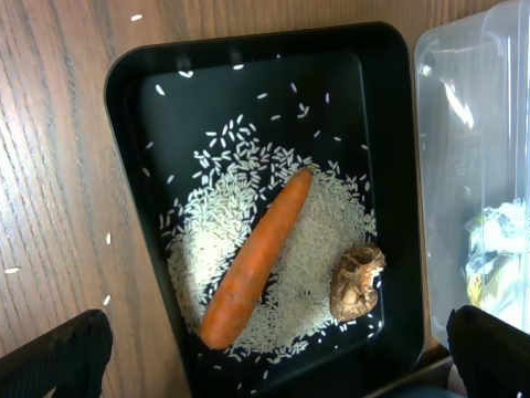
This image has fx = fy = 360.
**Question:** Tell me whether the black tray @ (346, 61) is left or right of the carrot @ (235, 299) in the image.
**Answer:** right

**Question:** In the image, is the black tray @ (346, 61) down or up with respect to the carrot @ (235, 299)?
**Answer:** up

